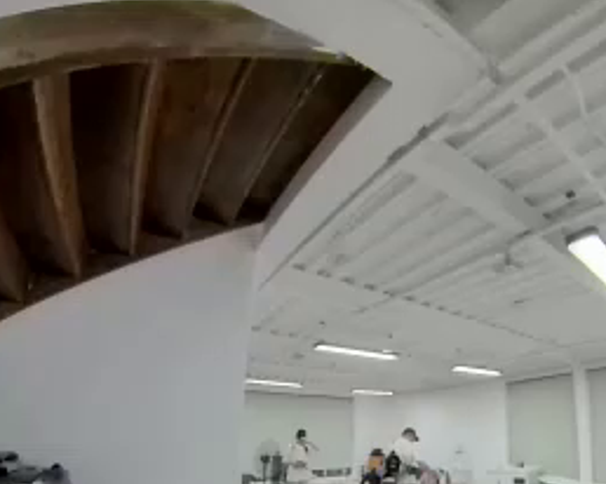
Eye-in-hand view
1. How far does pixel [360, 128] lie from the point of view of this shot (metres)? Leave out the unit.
1.392
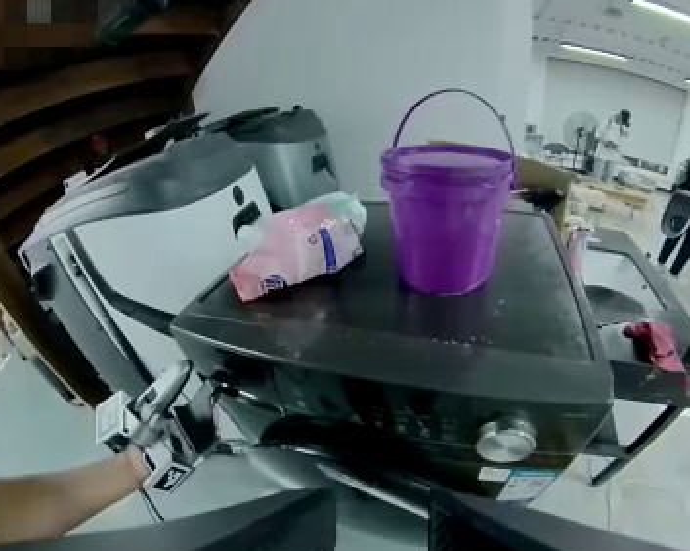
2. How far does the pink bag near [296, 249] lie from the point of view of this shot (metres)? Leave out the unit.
0.421
